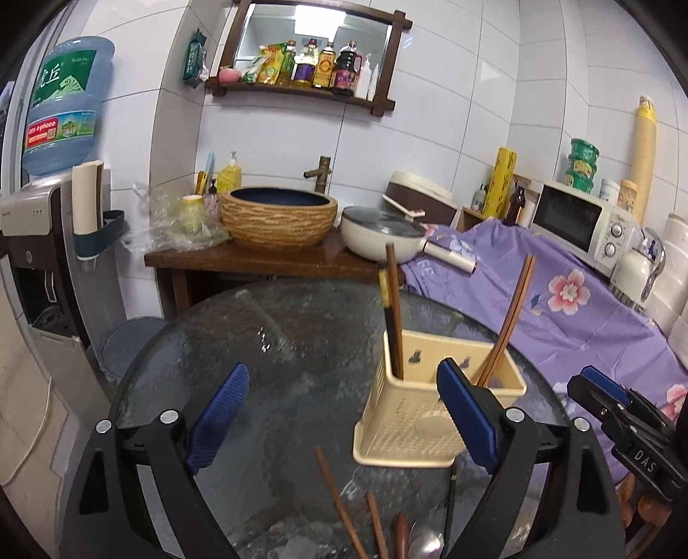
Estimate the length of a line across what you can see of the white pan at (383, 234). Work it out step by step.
True span ≈ 40.4 cm
Opposite edges: (340, 227), (465, 256)
Apparent span = √((465 - 340)² + (256 - 227)²) = 128 px
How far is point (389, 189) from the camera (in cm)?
99.6
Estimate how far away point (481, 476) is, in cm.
24.9
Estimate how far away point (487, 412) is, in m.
0.072
